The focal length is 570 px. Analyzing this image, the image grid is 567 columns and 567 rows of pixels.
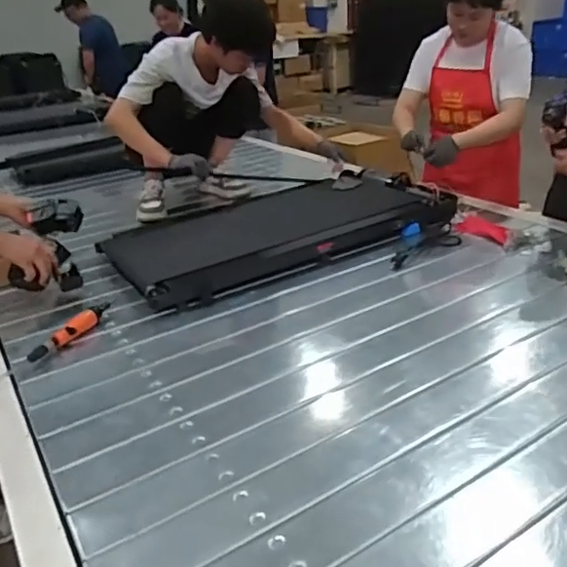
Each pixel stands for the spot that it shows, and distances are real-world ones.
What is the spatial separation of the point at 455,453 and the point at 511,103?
1548mm

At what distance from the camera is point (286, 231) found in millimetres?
2081

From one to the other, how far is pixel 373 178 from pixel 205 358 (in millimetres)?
1124

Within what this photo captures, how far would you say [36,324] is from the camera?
153.6 cm

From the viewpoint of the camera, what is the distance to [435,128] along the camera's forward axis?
224.6 cm

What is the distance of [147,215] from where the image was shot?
217.6 centimetres

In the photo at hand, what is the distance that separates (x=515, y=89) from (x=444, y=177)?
39.3cm

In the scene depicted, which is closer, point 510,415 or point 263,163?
point 510,415

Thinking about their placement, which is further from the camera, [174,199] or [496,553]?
[174,199]

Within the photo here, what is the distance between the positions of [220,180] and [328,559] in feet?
6.082

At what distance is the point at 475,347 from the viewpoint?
121.2 centimetres

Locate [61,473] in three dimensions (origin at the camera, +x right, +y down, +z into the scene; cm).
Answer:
(-36.7, 31.5, 94.8)

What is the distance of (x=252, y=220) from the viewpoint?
82.10 inches

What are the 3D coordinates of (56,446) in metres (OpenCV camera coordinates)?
(-0.401, 0.288, 1.011)

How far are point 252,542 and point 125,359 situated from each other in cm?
59.4

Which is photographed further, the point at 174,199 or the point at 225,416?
the point at 174,199

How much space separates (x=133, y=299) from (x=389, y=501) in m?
0.947

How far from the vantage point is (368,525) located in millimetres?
803

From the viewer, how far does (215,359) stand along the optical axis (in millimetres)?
1286

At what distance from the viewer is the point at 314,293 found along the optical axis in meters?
1.533

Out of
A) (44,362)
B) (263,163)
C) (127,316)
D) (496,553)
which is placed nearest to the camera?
(496,553)

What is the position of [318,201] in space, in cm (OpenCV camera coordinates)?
(12.8, -30.4, 211.3)

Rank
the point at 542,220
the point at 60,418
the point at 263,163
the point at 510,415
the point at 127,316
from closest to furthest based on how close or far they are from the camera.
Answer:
the point at 510,415 → the point at 60,418 → the point at 127,316 → the point at 542,220 → the point at 263,163
